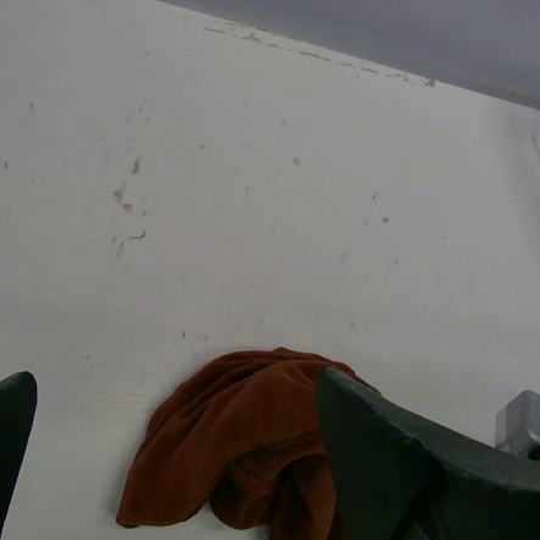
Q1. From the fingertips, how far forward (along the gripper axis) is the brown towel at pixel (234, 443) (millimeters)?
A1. 51 mm ahead.

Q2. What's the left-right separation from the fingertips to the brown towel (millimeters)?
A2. That's 29 mm right.

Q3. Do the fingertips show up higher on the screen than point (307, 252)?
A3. No.

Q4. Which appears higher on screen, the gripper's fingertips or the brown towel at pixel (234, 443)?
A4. In the photo, the gripper's fingertips appear higher than the brown towel at pixel (234, 443).

